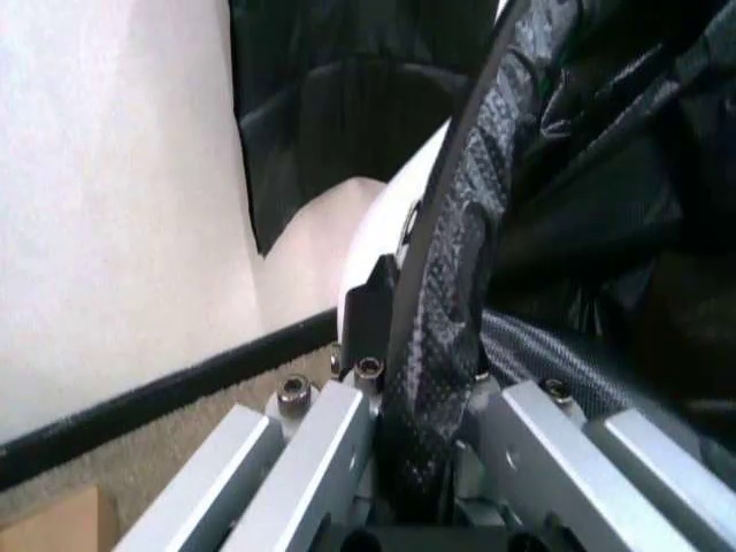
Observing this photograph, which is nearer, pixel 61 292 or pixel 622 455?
pixel 622 455

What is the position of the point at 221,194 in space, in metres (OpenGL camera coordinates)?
(-0.158, 0.068, -0.404)

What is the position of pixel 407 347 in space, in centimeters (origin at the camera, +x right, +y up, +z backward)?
(1.0, -1.2, -8.6)

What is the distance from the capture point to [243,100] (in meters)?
0.301

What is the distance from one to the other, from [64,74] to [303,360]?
1.268ft

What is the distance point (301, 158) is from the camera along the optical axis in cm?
39.0

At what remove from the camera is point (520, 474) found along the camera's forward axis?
7.9 cm

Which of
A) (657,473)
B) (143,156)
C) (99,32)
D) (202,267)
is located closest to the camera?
(657,473)

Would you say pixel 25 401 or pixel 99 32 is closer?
pixel 99 32

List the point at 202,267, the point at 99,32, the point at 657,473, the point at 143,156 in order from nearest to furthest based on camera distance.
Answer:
1. the point at 657,473
2. the point at 99,32
3. the point at 143,156
4. the point at 202,267

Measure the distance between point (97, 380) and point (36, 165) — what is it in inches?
8.21

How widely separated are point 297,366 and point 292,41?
359mm

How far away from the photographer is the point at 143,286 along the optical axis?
0.408 meters

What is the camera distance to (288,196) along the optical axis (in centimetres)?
39.4

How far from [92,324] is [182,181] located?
158 mm

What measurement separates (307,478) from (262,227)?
0.324 m

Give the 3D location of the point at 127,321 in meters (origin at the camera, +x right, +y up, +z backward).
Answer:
(-0.271, -0.037, -0.417)

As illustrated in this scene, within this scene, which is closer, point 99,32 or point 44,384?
point 99,32

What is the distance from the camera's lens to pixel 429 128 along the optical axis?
436 millimetres

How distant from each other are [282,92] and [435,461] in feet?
0.997

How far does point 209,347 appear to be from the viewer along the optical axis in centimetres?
49.6

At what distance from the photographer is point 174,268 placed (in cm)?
41.6

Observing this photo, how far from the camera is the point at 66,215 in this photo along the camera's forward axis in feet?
1.102
